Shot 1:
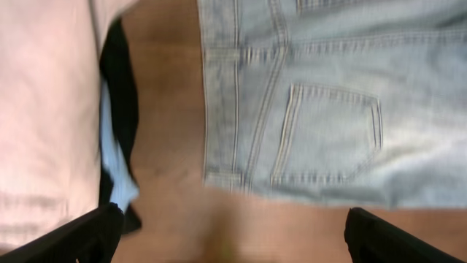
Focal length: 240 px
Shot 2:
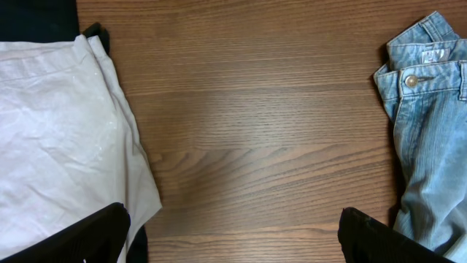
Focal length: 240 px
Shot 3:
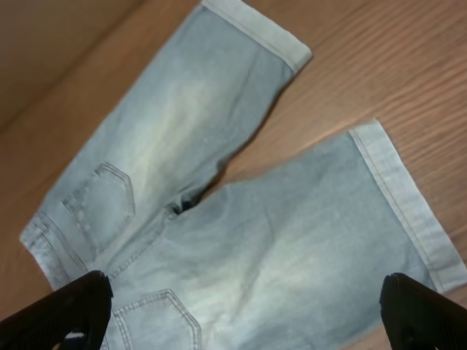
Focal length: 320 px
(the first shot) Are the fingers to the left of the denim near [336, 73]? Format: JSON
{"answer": true}
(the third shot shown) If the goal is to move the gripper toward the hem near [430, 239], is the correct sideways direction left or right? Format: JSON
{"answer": "right"}
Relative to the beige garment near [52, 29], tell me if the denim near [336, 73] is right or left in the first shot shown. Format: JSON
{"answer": "right"}
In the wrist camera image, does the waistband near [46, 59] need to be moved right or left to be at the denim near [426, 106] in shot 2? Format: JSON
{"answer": "right"}
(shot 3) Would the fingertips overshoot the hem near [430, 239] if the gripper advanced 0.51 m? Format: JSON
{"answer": true}
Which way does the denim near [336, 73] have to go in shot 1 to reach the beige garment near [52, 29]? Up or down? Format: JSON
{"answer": "up"}
